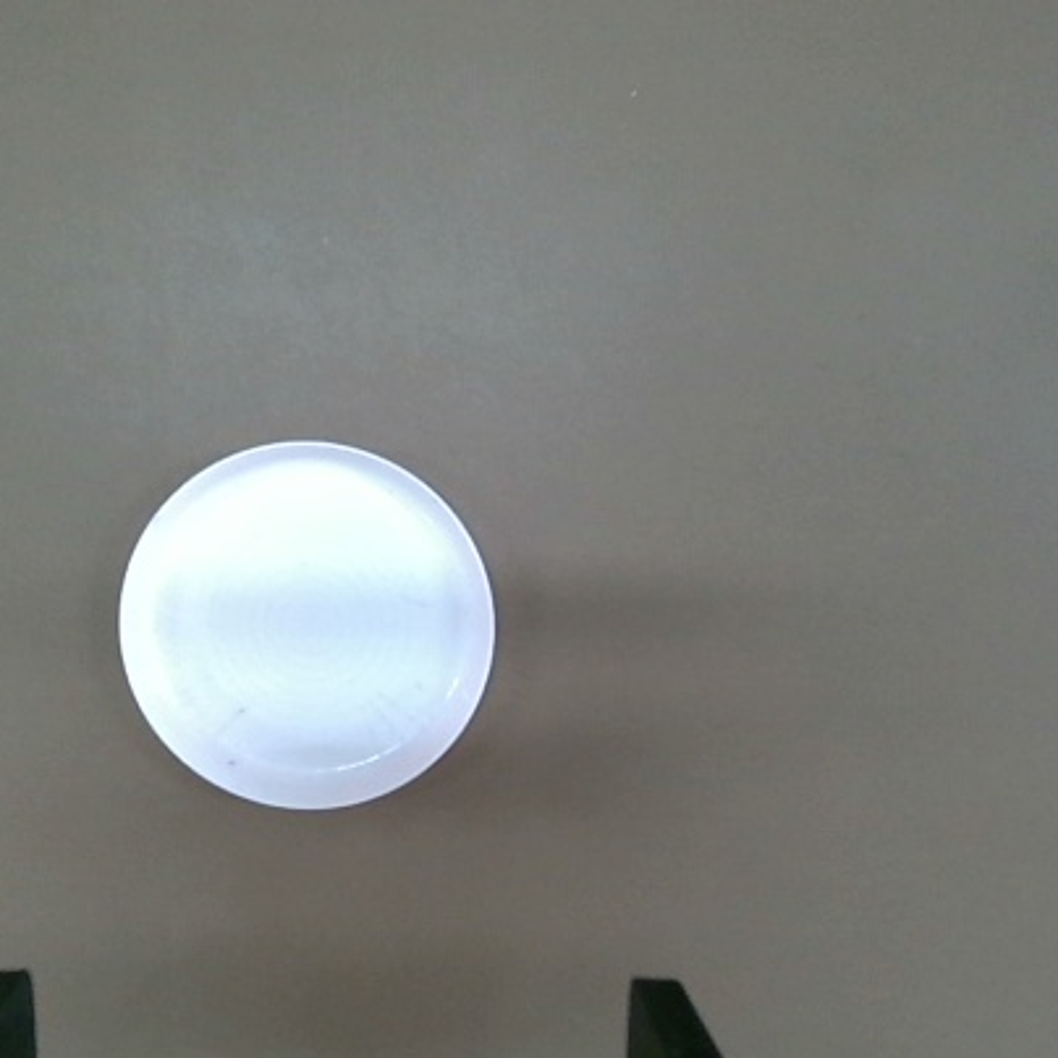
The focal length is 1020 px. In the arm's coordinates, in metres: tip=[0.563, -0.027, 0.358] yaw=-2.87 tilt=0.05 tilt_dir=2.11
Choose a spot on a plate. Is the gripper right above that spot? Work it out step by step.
Plate: at (305, 621)
Spot straight below the gripper: (369, 637)
Error right in the picture ~ -0.032 m
Error up in the picture ~ 0.008 m
Picture right, in the arm's axes = (cos(yaw), sin(yaw)) = (cos(-2.87), sin(-2.87)) = (-0.963, -0.268)
Picture up, in the arm's axes = (-sin(yaw), cos(yaw)) = (0.268, -0.963)
Move = error right * picture right + error up * picture up = -0.032 * (-0.963, -0.268) + 0.008 * (0.268, -0.963) = (0.033, 0.001) m
New position = tip + move = (0.563, -0.027) + (0.033, 0.001) = (0.596, -0.026) m
Distance to move = sqrt(0.033**2 + 0.001**2) = 0.033 m
Lined up (within 0.02 m)? 0.033 >= 0.02, so no
